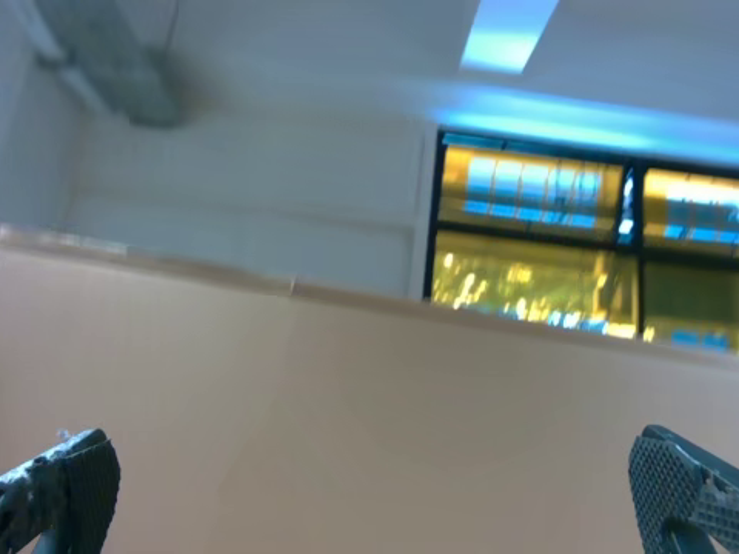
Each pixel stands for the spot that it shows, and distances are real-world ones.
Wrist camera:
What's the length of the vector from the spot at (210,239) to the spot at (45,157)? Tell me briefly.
Just about 0.81 meters.
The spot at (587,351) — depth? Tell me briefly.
I'd say 0.93 meters.
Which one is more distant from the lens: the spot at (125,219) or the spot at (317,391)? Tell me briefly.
The spot at (125,219) is further away.
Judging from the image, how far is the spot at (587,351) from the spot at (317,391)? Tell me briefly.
Looks like 0.51 meters.
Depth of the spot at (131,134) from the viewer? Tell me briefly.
Looks like 2.46 meters.
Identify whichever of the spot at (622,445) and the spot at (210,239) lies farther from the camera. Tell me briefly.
The spot at (210,239) is farther.
